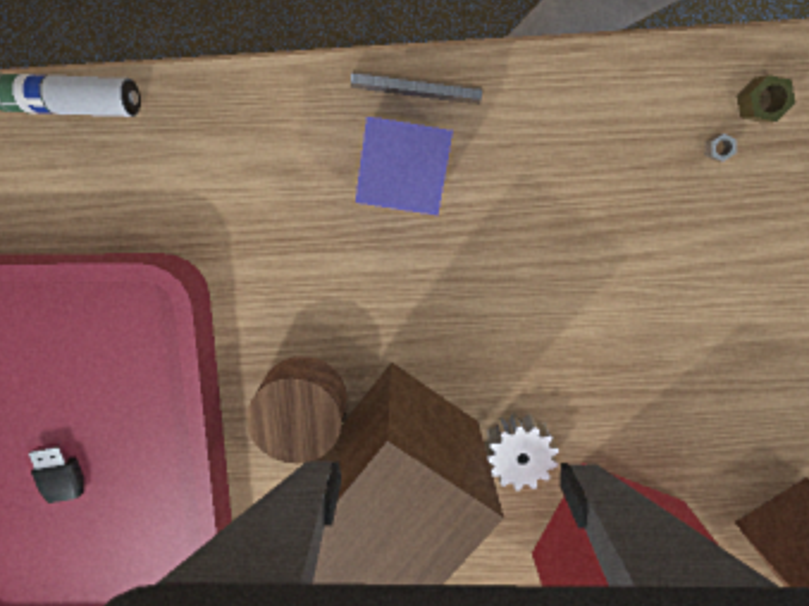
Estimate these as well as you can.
Looking at the cube at pixel (402, 165) and the block at pixel (406, 487), the one closer to the robot's fingers is the block.
In the gripper's forward direction, the gap from the tips to the driver bit measures 9.4 cm.
In the left-right direction, the nut at pixel (776, 91) is displaced from the claw by 13.5 cm right.
The in-plane displacement between the gripper axis and the battery amounts to 13.8 cm left and 9.6 cm up.
To line up with the cylinder, the gripper must shift left.
Aligning the TCP with the gear requires a shift to the right.
The nut at pixel (726, 146) lies to the gripper's right.
Pointing the fingers straight at the driver bit calls for a shift of 0.7 cm left and 10.0 cm up.
